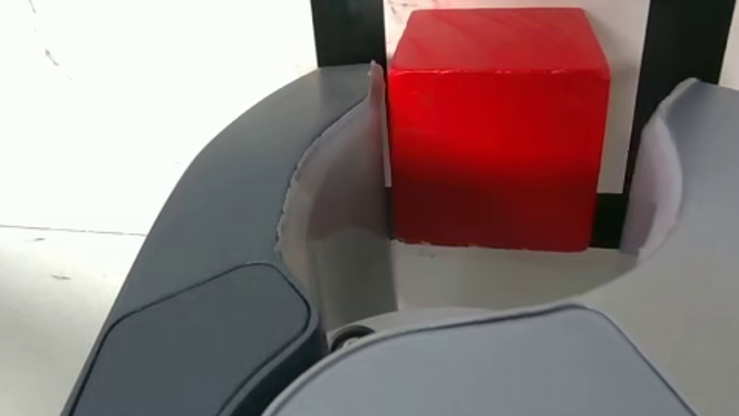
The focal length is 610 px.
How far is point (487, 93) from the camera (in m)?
0.109
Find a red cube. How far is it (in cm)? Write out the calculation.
Location: (498, 90)
Edge pixels: (390, 129), (603, 129)
Span in the image = 603 − 390 = 213 px
Real span ≈ 3.8 cm
Depth = focal length × real span / span in the image = 610 × 3.8 / 213 = 10.9 cm
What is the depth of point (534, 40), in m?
0.119
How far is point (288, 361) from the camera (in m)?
0.065
